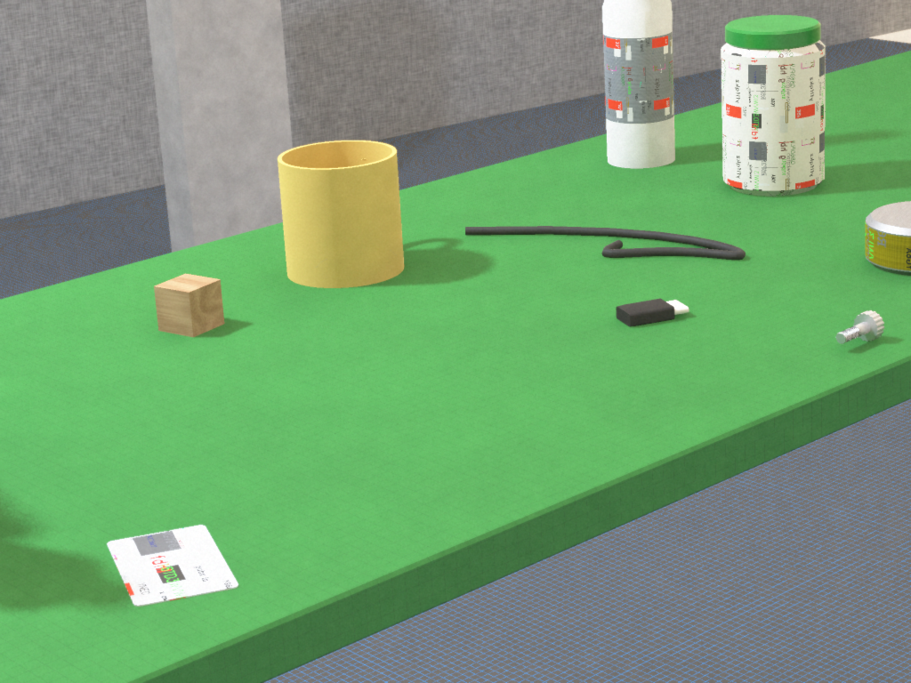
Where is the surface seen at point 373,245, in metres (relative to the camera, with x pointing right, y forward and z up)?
(-0.061, 1.557, 0.071)

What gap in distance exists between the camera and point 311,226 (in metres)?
1.549

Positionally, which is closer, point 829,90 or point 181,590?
point 181,590

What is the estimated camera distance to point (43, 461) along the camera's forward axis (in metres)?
1.261

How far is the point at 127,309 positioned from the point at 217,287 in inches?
3.63

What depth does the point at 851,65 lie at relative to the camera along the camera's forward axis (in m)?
6.345

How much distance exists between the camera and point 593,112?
5936mm

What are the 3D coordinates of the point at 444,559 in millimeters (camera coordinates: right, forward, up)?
(-6, 1106, -115)

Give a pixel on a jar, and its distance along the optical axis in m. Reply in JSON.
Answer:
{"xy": [773, 105], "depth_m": 1.705}

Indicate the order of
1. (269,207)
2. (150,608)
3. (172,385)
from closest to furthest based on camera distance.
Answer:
(150,608) → (172,385) → (269,207)

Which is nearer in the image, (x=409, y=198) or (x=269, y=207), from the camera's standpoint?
(x=409, y=198)

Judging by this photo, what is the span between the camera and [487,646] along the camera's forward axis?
2.875 m

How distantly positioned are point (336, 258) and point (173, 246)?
10.197 ft

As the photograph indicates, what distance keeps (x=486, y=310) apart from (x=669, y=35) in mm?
445

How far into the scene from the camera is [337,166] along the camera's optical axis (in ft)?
5.308

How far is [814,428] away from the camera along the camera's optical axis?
4.254ft

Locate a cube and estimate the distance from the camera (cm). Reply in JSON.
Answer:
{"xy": [189, 305], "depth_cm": 146.2}

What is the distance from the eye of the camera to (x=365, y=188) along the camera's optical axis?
1.541 metres

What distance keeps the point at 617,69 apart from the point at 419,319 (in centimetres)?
44.4
